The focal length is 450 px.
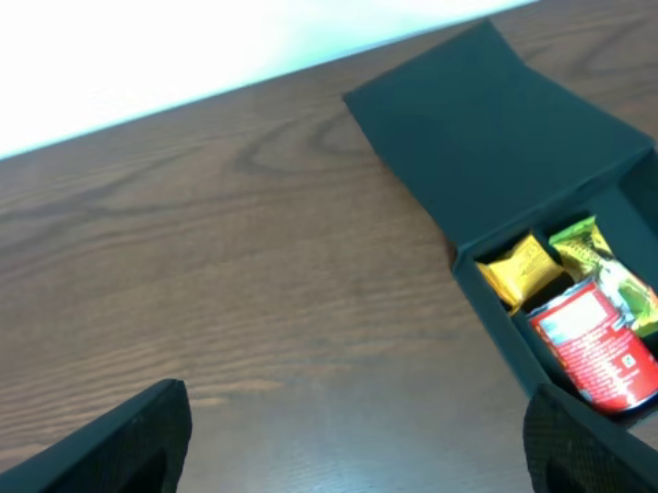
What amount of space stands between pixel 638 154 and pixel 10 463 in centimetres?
68.5

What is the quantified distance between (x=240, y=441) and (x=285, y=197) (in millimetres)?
259

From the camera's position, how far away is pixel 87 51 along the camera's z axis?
49.6cm

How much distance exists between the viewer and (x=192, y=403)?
0.462 metres

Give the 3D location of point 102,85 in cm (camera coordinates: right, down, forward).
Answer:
(-26.8, -19.1, 53.9)

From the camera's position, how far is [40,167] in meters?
0.570

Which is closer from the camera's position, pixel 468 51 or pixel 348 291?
pixel 348 291

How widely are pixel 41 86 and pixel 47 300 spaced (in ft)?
0.805

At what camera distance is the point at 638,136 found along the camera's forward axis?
1.262 ft

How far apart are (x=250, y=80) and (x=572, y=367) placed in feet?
1.587

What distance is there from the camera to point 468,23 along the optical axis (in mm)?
538

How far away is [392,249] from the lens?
1.544 feet

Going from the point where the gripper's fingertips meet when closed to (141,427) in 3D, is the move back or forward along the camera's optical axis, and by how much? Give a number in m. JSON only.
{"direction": "back", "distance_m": 0.017}

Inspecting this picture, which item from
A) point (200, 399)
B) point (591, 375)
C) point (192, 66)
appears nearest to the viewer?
point (591, 375)

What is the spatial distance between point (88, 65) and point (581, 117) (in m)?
0.530

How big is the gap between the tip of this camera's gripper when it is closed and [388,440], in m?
0.365

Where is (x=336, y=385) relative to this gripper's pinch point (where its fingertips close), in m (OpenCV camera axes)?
(0.004, 0.105, 0.348)

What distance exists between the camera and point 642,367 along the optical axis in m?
0.340

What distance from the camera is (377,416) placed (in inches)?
16.91

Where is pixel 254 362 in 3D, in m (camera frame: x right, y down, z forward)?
(-0.076, 0.119, 0.463)

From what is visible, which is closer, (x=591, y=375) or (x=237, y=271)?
(x=591, y=375)

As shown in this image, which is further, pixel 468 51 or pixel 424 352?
pixel 468 51

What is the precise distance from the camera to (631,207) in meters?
0.436

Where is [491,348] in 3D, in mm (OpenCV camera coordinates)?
(160, 100, 428)

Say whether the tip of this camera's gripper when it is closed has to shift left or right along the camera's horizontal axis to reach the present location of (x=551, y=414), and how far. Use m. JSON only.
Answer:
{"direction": "right", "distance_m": 0.038}

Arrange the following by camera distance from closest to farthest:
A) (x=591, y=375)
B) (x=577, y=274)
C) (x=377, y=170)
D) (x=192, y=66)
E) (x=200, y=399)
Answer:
(x=591, y=375) → (x=577, y=274) → (x=200, y=399) → (x=377, y=170) → (x=192, y=66)

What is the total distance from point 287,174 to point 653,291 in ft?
1.262
